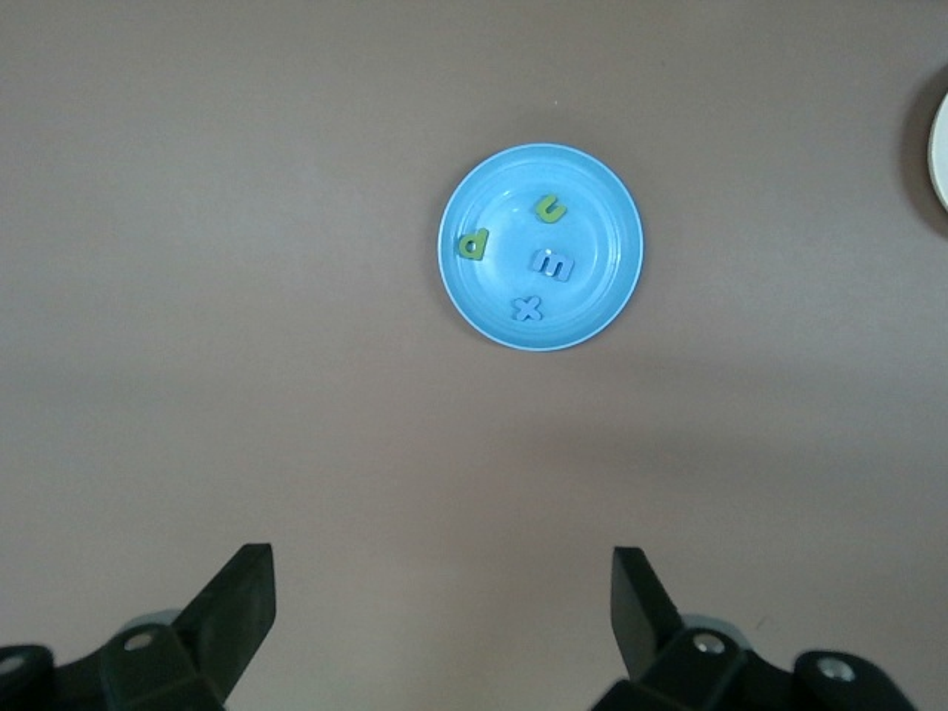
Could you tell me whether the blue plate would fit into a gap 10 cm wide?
No.
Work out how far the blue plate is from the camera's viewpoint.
57.6 cm.
